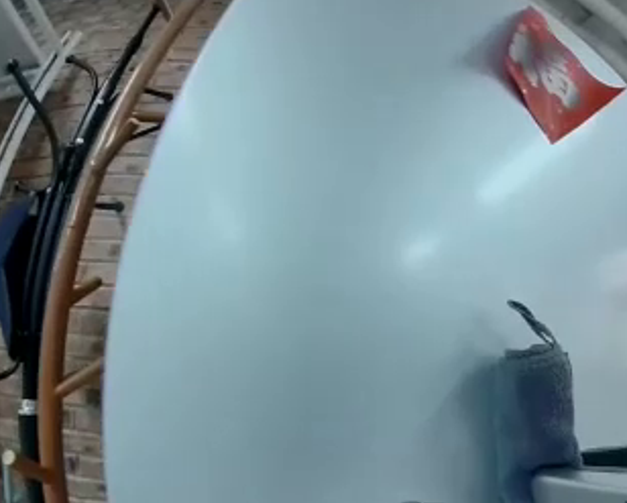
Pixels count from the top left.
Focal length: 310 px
Which lies at the greater depth: the fridge at (349, 243) or the spot at pixel (255, 402)? Tell me briefly.
The fridge at (349, 243).
closer one? the spot at pixel (292, 465) / the spot at pixel (192, 149)
Answer in a sentence.
The spot at pixel (292, 465) is nearer.
What depth does the camera see the spot at pixel (273, 365) at in inches? Answer in a sentence.
That's 5.7 inches.
How big is the depth gap between the spot at pixel (558, 212) and the spot at pixel (603, 473) in inches? Tell me briefly.
By about 5.0 inches.
